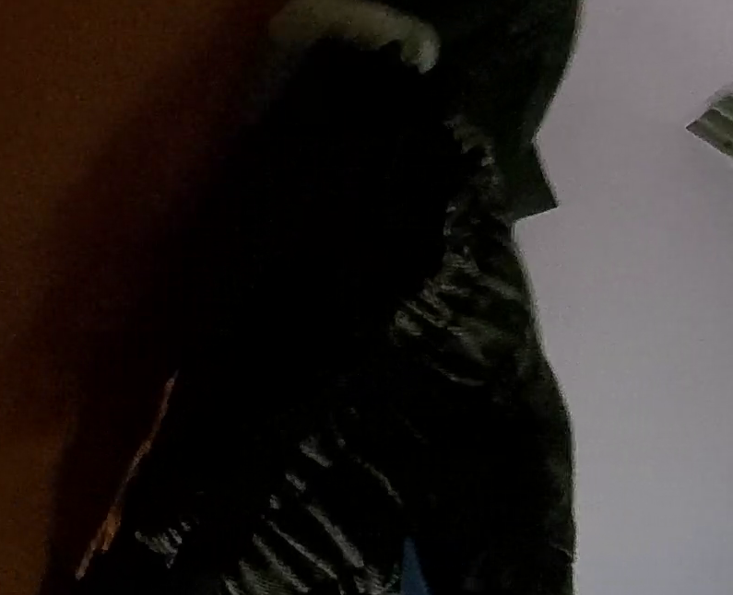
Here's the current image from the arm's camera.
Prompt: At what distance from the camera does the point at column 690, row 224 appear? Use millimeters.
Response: Estimated at 1181 mm.

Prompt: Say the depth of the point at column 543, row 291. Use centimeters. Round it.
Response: 125 cm, roughly.

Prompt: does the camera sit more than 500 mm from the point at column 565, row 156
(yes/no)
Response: Yes

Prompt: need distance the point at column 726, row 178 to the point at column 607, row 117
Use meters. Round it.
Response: ~0.33 m

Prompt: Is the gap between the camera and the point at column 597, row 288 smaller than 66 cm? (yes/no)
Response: No

